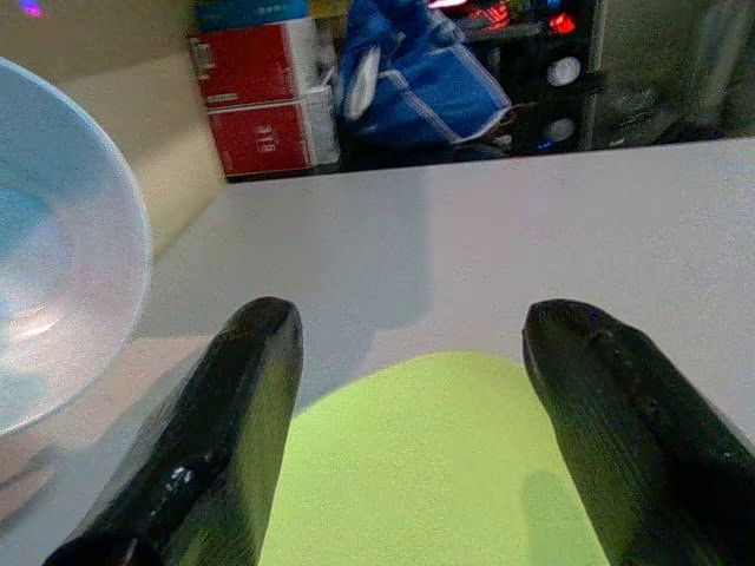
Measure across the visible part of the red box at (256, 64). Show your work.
Physical span ≈ 18.1 cm
Edge pixels: (197, 73), (314, 56)
Span in pixels = √((314 - 197)² + (73 - 56)²) = 118 px
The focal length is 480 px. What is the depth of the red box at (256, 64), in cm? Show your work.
Depth = focal length · physical span / span in pixels = 480 · 18.1 / 118 = 73.6 cm
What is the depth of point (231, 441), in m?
0.06
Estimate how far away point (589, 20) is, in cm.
99.4
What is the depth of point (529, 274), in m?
0.39
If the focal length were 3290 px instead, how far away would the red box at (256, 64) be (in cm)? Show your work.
Depth = focal length · physical span / span in pixels = 3290 · 18.1 / 118 = 504.7 cm
